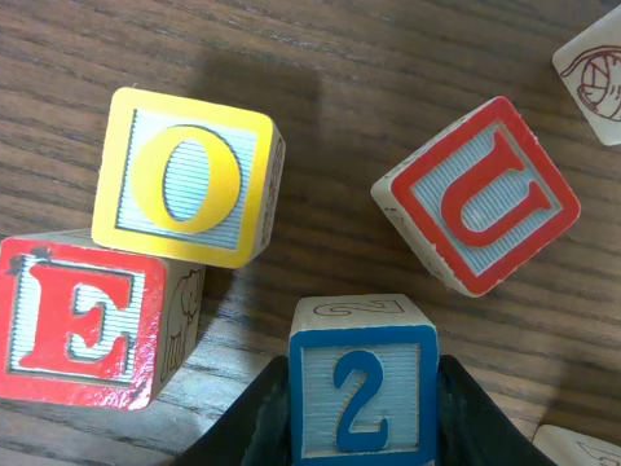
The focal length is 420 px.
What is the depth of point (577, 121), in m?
0.11
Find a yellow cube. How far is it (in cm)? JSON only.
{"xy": [193, 150], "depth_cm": 7.6}
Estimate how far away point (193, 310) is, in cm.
10.0
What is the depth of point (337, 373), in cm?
8.0
